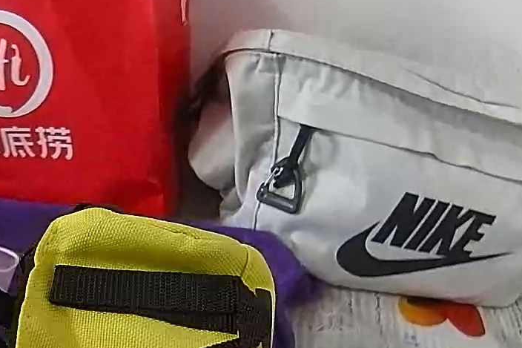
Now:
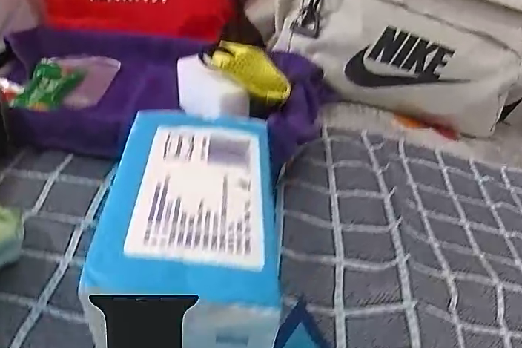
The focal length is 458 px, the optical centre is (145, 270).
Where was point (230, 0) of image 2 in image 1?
[167, 144]
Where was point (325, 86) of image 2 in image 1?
[307, 279]
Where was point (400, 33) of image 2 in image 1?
[423, 200]
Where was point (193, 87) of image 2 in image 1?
out of view
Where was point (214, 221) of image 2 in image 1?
out of view
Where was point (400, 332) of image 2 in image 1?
out of view
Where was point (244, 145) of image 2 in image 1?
out of view
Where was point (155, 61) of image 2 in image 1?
hidden
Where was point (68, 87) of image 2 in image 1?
out of view
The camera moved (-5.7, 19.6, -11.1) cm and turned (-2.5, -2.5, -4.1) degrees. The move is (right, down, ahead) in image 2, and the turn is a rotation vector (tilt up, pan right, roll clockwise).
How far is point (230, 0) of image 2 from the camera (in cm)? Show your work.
Same point in image 1: (167, 144)
Lens distortion: too large to triangulate
Depth ~ 43.5 cm
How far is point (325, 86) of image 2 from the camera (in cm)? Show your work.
Same point in image 1: (307, 279)
Lens distortion: too large to triangulate
Depth ~ 43.6 cm
